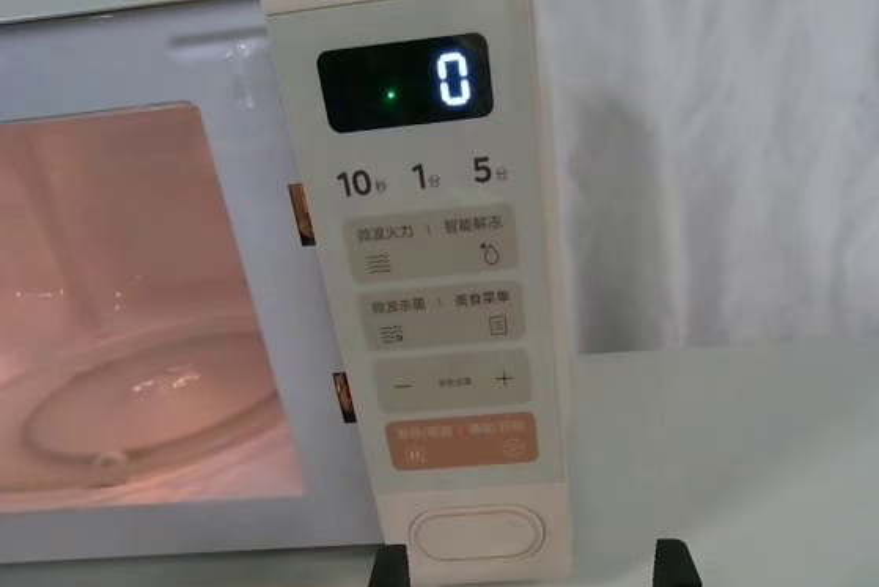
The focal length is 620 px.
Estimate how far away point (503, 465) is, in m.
0.249
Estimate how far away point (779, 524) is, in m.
0.313
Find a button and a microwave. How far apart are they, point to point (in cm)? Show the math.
Button: at (480, 532), depth ≈ 26.4 cm
Microwave: at (183, 409), depth ≈ 38.1 cm
Difference across the image ≈ 19.2 cm
Depth difference = 38.1 - 26.4 = 11.7 cm
Total distance = √(difference across the image² + depth difference²) = √(19.2² + 11.7²) = 22.5 cm
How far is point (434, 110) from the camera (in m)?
0.194
